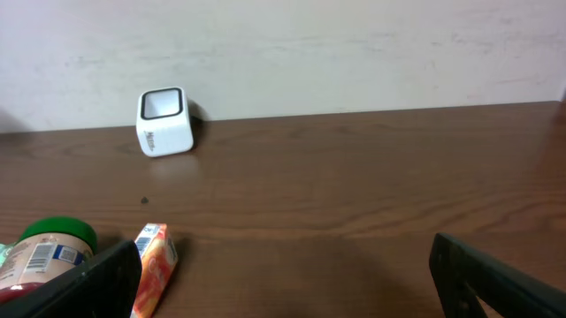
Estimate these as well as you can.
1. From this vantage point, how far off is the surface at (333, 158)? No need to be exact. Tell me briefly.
Roughly 445 mm from the viewpoint.
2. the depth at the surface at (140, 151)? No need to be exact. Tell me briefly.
It's 517 mm away.
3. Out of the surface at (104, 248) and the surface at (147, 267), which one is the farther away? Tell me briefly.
The surface at (104, 248) is the more distant one.
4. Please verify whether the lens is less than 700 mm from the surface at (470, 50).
yes
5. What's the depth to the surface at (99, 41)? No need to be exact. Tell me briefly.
I'd say 528 mm.
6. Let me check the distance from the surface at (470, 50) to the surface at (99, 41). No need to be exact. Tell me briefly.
Straight line: 683 mm.
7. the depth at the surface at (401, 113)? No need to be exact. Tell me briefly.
The surface at (401, 113) sits about 565 mm away.
